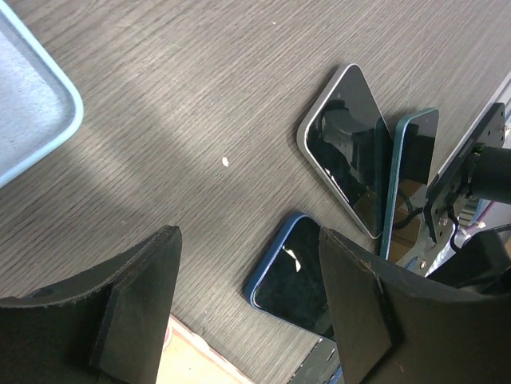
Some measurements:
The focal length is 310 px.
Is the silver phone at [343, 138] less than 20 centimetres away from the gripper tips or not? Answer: Yes.
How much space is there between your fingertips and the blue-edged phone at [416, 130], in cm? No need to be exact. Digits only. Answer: 19
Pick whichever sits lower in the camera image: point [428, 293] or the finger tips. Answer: Point [428, 293].
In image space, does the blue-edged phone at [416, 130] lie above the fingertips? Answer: Yes.
